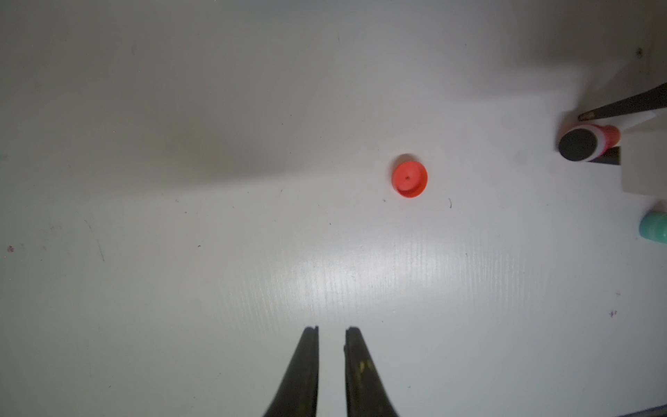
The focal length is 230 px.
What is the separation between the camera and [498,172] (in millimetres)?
191

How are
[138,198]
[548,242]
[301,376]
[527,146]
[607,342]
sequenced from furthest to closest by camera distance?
[607,342], [548,242], [527,146], [138,198], [301,376]

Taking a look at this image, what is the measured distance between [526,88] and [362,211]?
155mm

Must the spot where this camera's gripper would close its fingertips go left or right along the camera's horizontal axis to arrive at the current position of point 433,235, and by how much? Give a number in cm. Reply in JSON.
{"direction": "right", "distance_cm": 8.5}

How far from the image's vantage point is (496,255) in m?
0.207

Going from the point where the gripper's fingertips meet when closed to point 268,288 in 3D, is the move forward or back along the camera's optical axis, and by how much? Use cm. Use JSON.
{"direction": "forward", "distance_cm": 9.6}

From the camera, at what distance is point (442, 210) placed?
0.633ft

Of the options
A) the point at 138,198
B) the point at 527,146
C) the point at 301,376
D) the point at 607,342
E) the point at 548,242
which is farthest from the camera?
the point at 607,342

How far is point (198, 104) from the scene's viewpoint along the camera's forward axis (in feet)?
0.521

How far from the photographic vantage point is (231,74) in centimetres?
15.7

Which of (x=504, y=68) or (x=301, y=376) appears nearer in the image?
(x=301, y=376)

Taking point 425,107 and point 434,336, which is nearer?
point 425,107

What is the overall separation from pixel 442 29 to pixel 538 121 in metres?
0.104

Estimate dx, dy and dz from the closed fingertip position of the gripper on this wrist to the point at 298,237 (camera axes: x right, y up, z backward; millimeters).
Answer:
(-27, 28, -90)

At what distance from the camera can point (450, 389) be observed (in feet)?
0.767

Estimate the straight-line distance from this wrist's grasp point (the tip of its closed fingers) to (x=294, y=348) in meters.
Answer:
0.133

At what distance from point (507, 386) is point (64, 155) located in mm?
427

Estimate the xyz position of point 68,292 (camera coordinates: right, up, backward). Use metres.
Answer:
(-0.199, -0.060, -0.175)

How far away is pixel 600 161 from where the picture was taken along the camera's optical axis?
0.187 m

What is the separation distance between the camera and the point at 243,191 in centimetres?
17.3

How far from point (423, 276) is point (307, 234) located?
0.355 feet

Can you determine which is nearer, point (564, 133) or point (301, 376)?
point (301, 376)

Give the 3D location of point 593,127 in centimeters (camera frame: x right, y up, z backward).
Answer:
(19.5, 5.6, -17.3)

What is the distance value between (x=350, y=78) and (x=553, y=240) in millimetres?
225

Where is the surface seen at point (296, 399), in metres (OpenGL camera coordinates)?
(-0.010, -0.047, -0.061)

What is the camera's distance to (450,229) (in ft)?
0.647

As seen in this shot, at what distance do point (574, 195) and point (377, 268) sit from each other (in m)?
0.184
